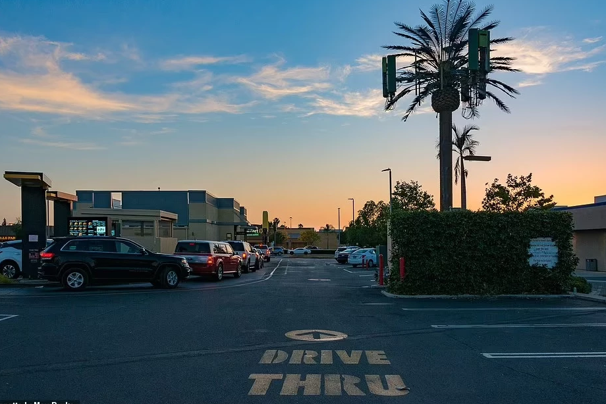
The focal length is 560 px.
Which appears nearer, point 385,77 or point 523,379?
point 523,379

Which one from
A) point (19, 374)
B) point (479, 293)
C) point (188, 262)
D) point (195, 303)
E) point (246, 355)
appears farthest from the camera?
point (188, 262)

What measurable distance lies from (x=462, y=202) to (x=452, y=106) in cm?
1497

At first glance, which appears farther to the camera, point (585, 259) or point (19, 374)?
point (585, 259)

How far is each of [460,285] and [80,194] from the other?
6523cm

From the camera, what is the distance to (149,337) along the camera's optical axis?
9825 millimetres

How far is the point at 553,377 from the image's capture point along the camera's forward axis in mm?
7452

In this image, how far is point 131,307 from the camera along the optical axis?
45.2ft

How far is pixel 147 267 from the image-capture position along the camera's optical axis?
18.7 metres

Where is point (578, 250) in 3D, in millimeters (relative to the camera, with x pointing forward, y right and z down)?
(37854, 18354, 3233)

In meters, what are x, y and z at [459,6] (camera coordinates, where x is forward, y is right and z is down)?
(21.53, 5.96, -7.47)

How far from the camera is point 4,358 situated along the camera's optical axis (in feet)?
26.8

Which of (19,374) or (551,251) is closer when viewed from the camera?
(19,374)

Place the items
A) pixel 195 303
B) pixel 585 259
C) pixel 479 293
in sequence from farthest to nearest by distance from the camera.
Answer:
pixel 585 259
pixel 479 293
pixel 195 303

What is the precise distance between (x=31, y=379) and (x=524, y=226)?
604 inches

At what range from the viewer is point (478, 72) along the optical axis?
15.0m

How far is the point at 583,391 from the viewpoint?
6.79 metres

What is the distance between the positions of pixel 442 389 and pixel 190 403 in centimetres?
297

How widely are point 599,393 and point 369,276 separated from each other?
23.3 m

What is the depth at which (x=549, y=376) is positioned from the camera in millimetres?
7514

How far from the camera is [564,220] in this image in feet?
60.5

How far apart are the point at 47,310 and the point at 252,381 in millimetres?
7883

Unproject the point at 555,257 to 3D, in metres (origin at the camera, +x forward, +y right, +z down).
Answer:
(18.22, 8.12, 1.79)
